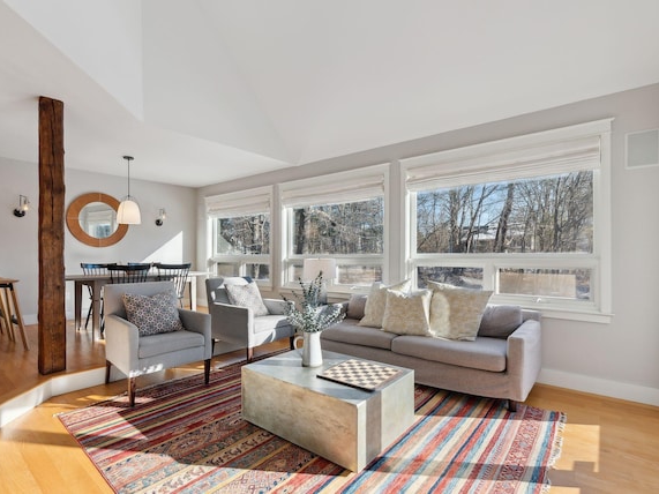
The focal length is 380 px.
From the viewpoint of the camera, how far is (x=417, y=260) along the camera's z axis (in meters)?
4.23

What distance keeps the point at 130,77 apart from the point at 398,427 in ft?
11.4

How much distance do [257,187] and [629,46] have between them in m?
4.61

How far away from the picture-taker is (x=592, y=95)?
311 cm

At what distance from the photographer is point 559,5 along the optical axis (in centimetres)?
264

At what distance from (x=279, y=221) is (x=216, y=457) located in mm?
3802

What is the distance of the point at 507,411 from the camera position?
9.09 feet

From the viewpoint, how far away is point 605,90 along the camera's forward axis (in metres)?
3.04

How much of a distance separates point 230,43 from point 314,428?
147 inches

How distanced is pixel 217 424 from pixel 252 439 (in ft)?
1.09

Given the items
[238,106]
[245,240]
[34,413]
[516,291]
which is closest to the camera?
[34,413]

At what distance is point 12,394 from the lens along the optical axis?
2678 mm

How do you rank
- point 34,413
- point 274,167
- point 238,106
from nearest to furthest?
point 34,413 < point 238,106 < point 274,167

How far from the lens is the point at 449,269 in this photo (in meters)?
4.01

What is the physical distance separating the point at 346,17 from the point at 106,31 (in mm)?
1911

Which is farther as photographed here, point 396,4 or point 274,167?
point 274,167

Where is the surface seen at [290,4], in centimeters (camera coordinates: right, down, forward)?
(-35, -215, 334)

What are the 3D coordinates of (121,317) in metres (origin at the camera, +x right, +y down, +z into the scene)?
(-1.79, 0.61, 3.25)

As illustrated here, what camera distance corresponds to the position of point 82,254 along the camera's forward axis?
5749mm

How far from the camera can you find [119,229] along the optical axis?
6.13m

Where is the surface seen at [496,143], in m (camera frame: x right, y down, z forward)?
(1.60, -0.98, 3.60)

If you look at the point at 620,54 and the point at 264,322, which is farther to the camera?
the point at 264,322

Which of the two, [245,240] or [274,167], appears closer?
[274,167]
